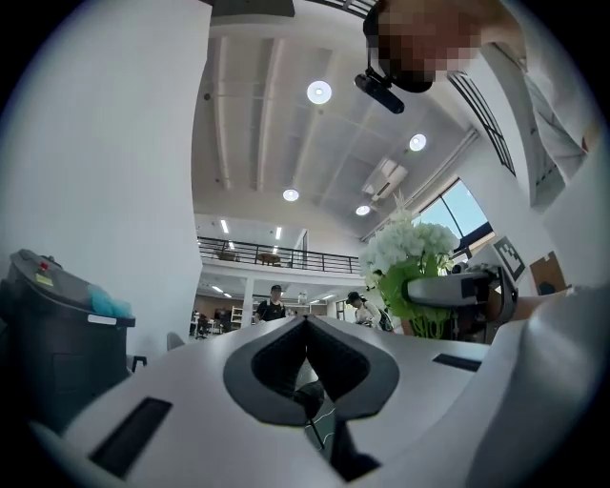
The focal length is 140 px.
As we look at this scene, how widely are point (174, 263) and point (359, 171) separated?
5747mm

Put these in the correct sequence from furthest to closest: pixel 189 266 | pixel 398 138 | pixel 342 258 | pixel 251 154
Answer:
pixel 342 258, pixel 251 154, pixel 398 138, pixel 189 266

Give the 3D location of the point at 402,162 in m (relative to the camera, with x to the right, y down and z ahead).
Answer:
(3.452, -2.974, 4.082)

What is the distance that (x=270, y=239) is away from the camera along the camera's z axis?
20.146 ft

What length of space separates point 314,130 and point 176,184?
4.088m

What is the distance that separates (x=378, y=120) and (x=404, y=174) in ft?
6.723

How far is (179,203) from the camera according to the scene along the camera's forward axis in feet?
5.038

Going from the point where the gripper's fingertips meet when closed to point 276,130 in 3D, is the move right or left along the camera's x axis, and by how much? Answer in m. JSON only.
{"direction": "left", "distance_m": 0.891}

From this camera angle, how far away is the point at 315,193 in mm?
5705

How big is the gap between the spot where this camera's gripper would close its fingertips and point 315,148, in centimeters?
527.1

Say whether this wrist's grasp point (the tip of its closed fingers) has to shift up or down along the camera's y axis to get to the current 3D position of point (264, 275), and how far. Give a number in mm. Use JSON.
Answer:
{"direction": "down", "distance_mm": 928}

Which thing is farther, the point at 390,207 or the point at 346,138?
the point at 390,207

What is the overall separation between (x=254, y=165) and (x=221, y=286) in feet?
16.396

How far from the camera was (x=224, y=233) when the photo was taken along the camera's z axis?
214.63 inches

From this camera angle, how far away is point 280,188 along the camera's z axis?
569.7 centimetres

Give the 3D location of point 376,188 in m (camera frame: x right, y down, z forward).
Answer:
(2.373, -1.925, 4.259)

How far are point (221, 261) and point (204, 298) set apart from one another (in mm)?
2765

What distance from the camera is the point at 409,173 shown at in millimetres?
4246

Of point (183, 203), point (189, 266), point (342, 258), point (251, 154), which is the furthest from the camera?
point (342, 258)

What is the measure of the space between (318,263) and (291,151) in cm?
423.5

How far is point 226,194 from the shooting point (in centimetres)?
522.7

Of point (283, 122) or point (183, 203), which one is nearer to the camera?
point (183, 203)

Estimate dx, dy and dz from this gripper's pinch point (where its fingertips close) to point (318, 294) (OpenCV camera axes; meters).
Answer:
(0.611, 2.055, 5.982)

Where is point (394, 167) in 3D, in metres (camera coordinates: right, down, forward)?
(2.944, -2.622, 3.952)

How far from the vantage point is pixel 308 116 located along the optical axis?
347.8cm

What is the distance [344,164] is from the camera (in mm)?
4587
